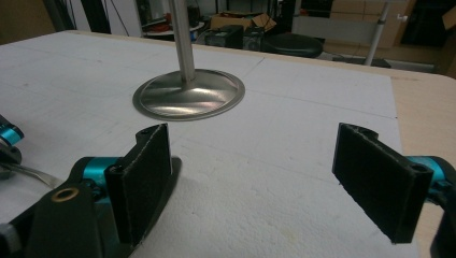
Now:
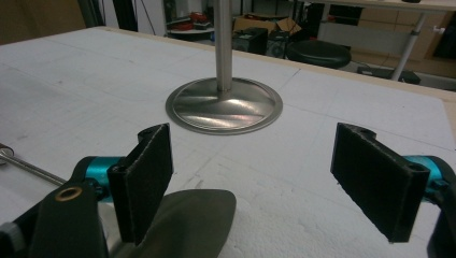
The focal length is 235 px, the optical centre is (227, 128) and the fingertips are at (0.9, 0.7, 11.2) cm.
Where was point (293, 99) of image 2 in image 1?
[255, 85]
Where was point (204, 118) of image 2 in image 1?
[169, 107]
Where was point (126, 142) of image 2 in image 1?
[94, 134]
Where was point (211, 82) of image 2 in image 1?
[176, 74]
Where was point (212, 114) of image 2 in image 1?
[176, 103]
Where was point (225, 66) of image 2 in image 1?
[186, 57]
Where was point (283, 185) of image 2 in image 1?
[240, 159]
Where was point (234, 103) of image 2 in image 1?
[198, 92]
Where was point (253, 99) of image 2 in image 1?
[216, 87]
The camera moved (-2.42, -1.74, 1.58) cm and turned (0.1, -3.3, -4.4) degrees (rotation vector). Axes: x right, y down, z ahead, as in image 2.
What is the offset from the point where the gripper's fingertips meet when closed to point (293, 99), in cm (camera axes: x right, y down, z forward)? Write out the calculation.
Match in image 1: (255, 85)
Lens distortion: small
Corrected for the turn = (255, 85) rotated by (-0.1, 3.3, 4.4) degrees = (272, 88)
Parallax in x = 272 − 293 = -21 px
Pixels from centre = 272 − 227 = 45 px
Depth = (focal length × move right − pixels from centre × move ahead) / parallax = (235 × (-2.42) − 45 × 1.58) / (-21) = (-568.7 − 71.1) / (-21) = -639.8 / (-21) = 30.5 cm
Right of the camera = (x − centre x) × depth / focal length = (293 − 227) × 30.5 / 235 = 8.6 cm
Down from the camera = (y − centre y) × depth / focal length = (99 − 128) × 30.5 / 235 = -3.8 cm
From the fingertips = (right, down, depth) − fingertips = (8.6, -3.8, 30.5) − (0.9, 0.7, 11.2) = (7.7, -4.5, 19.3) cm
Would closing now pinch that exact spot? no
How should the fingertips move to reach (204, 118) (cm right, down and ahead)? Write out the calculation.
Match in image 1: (169, 107)
Lens distortion: small
Corrected for the turn = (169, 107) rotated by (-0.1, 3.3, 4.4) degrees = (185, 104)
Parallax in x = 185 − 204 = -19 px
Pixels from centre = 185 − 227 = -42 px
Depth = (focal length × move right − pixels from centre × move ahead) / parallax = (235 × (-2.42) − (-42) × 1.58) / (-19) = (-568.7 − (-66.36)) / (-19) = -502.34 / (-19) = 26.4 cm
Right of the camera = (x − centre x) × depth / focal length = (204 − 227) × 26.4 / 235 = -2.6 cm
Down from the camera = (y − centre y) × depth / focal length = (118 − 128) × 26.4 / 235 = -1.1 cm
From the fingertips = (right, down, depth) − fingertips = (-2.6, -1.1, 26.4) − (0.9, 0.7, 11.2) = (-3.5, -1.8, 15.2) cm
Would closing now pinch that exact spot? no
